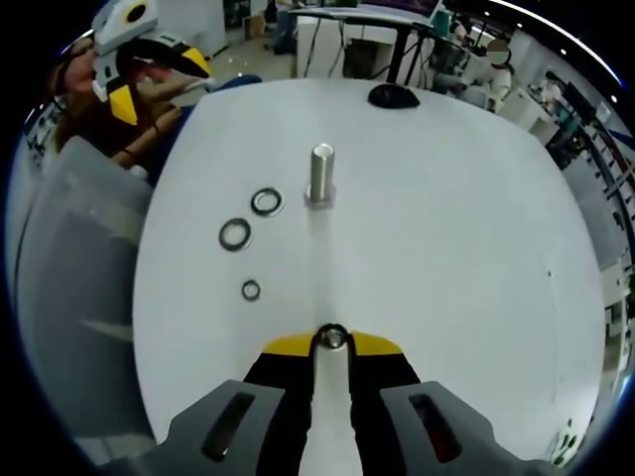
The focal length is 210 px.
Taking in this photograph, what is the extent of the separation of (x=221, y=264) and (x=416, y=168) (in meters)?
0.259

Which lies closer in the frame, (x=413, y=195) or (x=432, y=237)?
(x=432, y=237)

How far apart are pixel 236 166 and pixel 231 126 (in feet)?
0.329

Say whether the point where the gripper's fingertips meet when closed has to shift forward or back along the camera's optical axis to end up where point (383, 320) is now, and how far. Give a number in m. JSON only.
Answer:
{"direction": "forward", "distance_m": 0.044}

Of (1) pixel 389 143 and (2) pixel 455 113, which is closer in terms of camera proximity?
(1) pixel 389 143

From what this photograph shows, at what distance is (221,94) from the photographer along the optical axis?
1.061 ft

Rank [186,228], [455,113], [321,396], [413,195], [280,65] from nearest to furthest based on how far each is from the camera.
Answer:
[321,396]
[186,228]
[413,195]
[455,113]
[280,65]

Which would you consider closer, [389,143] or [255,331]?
[255,331]

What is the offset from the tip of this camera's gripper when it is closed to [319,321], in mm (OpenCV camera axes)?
(-8, 6, 42)

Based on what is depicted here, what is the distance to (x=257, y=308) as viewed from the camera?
16.8cm

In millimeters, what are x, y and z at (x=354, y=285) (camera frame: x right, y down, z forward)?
(26, 39, 182)

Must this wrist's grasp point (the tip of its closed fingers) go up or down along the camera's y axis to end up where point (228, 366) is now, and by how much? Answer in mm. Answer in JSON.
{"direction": "down", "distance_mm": 46}

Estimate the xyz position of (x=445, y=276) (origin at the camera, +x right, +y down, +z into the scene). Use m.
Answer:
(0.125, 0.036, 0.189)

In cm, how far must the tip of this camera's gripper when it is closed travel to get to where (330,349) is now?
4.1

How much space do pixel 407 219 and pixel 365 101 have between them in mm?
254

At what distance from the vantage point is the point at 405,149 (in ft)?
0.865

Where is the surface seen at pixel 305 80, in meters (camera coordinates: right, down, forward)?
(-0.042, -0.338, 0.346)

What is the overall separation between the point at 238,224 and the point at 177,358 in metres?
0.152

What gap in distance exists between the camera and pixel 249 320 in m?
0.163

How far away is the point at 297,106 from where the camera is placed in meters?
0.296

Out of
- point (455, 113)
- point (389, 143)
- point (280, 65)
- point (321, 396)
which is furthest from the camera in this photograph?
point (280, 65)

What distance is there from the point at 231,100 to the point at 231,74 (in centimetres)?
279.3

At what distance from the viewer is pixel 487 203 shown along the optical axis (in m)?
0.237

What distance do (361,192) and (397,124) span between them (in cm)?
17.2

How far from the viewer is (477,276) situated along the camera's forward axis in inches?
7.51

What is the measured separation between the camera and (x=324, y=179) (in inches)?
7.08

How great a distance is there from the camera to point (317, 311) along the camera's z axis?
0.171 m
